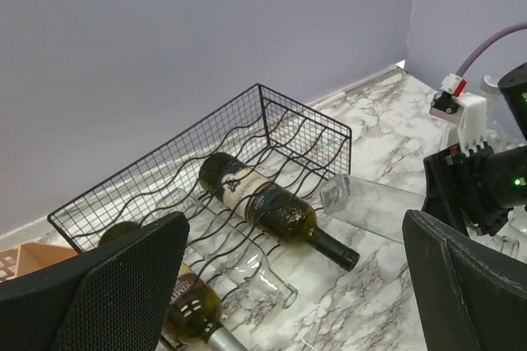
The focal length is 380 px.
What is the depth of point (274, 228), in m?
0.545
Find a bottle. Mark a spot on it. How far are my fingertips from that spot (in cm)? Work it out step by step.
Where the fingertips would meet: at (294, 218), depth ≈ 14.9 cm
Bottle: at (272, 209), depth ≈ 54.9 cm
Forward = object depth - fingertip depth = 54.9 - 14.9 = 40.0 cm
Right of the fingertips ≈ -5.1 cm
Down from the fingertips ≈ 3.7 cm
Total distance = √(forward² + right² + down²) = √(40.0² + (-5.1)² + 3.7²) = 40.5 cm
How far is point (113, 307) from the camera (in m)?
0.093
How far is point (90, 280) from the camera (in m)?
0.083
